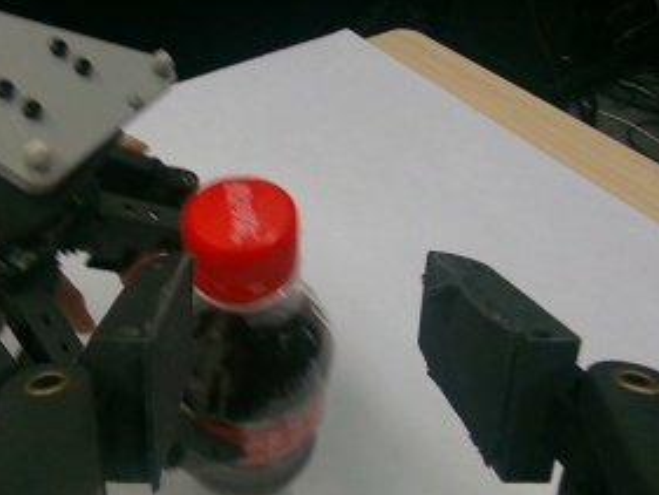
- How wide is the red cap from the gripper's point of view? A rough figure will do. Reply in plain English.
- Roughly 3cm.
